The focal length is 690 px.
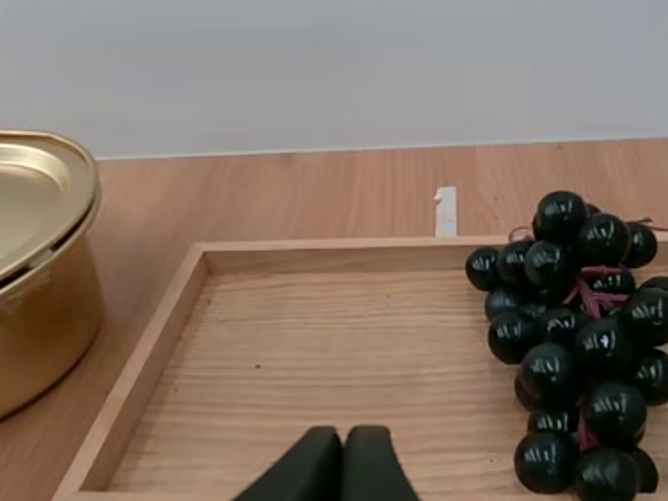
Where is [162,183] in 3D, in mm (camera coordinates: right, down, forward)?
(-112, -44, 480)

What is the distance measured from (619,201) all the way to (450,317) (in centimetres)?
14.8

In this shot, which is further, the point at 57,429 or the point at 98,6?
the point at 98,6

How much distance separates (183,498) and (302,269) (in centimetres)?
14.5

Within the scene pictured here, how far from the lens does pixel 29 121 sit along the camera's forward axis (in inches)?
20.22

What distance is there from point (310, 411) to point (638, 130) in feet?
1.01

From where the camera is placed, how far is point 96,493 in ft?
0.80

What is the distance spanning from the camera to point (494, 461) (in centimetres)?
24.5

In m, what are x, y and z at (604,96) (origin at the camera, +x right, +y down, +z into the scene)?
(0.178, -0.101, 0.436)

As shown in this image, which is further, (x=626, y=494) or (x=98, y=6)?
(x=98, y=6)

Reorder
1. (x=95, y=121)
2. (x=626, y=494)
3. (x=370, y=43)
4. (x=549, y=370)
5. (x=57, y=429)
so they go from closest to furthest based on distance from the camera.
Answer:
(x=626, y=494)
(x=549, y=370)
(x=57, y=429)
(x=370, y=43)
(x=95, y=121)

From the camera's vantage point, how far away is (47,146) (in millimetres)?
365

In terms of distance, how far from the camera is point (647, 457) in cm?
21.5

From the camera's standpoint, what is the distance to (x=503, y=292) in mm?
290

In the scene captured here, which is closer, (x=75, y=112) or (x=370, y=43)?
(x=370, y=43)

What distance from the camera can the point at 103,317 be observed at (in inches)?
14.40

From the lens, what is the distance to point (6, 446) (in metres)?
0.30

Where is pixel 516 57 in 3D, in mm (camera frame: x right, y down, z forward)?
(117, -123, 431)

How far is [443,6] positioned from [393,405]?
0.26m

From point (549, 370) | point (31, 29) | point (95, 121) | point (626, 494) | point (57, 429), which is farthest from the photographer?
point (95, 121)

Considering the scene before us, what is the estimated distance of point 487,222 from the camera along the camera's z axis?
389 mm

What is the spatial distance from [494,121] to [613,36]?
0.303 feet

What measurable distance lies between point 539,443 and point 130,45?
1.230 feet
